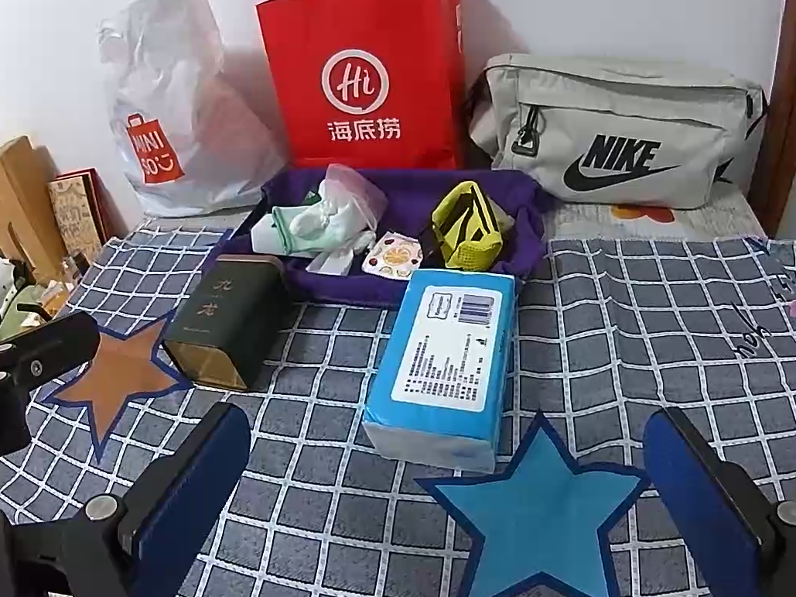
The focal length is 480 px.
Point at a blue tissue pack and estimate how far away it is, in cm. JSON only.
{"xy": [435, 394], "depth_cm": 31.6}
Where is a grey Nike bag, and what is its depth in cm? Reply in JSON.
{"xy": [599, 132], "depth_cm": 51.9}
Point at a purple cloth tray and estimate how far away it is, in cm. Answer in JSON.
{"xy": [414, 191], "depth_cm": 60.1}
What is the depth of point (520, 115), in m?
0.555
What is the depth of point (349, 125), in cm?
57.6
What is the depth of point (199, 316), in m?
0.380
